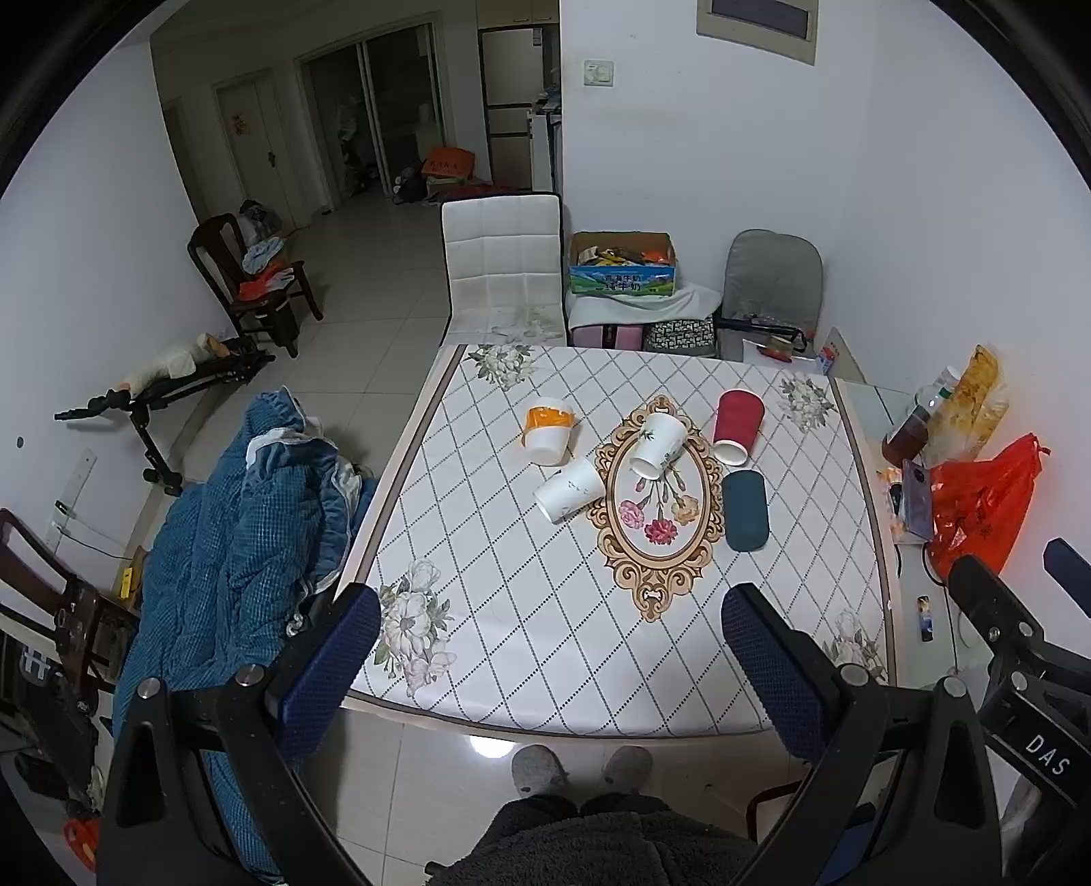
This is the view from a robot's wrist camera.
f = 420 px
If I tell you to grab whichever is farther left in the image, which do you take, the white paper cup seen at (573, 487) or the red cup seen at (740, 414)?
the white paper cup
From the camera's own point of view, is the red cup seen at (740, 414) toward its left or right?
right
